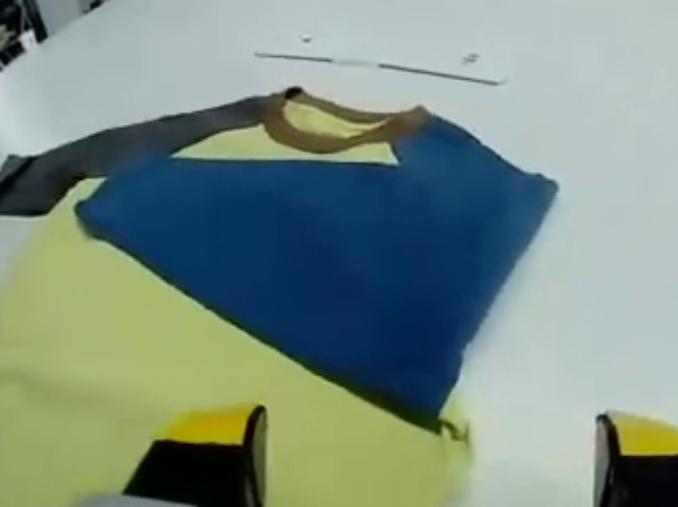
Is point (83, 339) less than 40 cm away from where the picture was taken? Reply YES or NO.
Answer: YES
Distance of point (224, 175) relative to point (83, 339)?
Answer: Around 13.9 cm
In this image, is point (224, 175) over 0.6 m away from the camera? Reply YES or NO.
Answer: NO
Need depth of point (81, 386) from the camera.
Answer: Around 20.1 cm
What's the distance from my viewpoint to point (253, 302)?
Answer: Around 21.1 cm
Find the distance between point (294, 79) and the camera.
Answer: Around 39.9 cm
